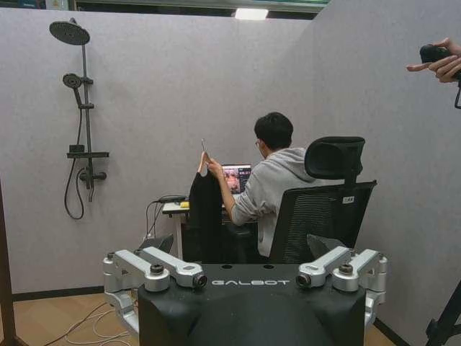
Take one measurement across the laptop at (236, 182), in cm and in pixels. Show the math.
True size ~ 21.9 cm
Endpoints: (236, 165), (236, 193)
Size in pixels = 193 - 165 = 28 px
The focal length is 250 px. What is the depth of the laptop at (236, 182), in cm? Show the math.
Depth = focal length * true size / size in pixels = 250 * 21.9 / 28 = 195.5 cm
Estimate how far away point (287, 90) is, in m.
2.17
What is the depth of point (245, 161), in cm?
213.6
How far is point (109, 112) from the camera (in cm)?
193.7
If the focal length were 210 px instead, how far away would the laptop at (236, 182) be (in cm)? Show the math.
Depth = focal length * true size / size in pixels = 210 * 21.9 / 28 = 164.2 cm
